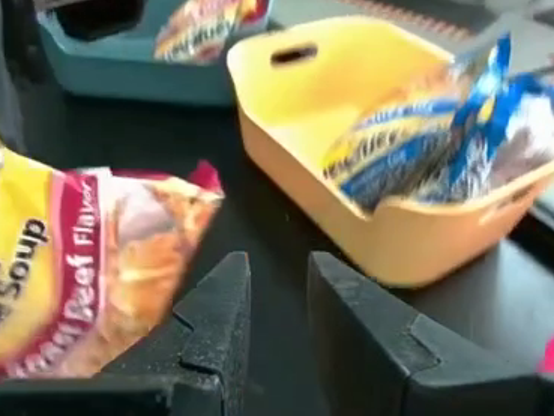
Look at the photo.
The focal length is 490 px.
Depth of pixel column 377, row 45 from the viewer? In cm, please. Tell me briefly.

Looks like 39.0 cm.

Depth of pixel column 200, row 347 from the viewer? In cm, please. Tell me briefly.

Looks like 6.5 cm.

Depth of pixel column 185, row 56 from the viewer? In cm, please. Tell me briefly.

Looks like 41.1 cm.

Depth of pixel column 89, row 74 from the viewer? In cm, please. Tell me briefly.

Looks like 39.9 cm.

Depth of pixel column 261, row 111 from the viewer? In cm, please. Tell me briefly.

Looks like 38.1 cm.

